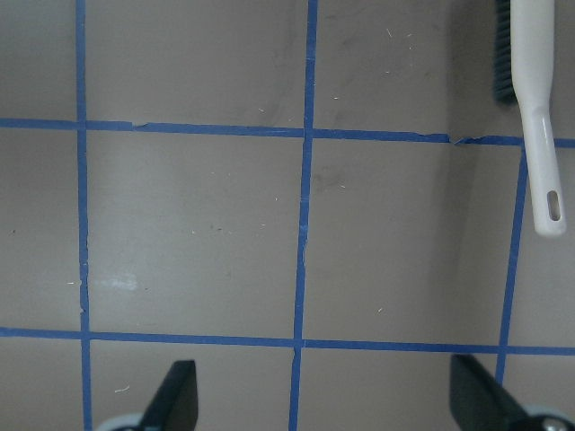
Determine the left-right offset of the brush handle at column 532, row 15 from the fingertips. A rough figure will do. 0.21 meters to the right
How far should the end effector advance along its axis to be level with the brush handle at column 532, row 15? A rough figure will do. About 0.25 meters
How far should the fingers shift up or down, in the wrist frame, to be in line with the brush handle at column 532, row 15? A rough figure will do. 0.22 meters up
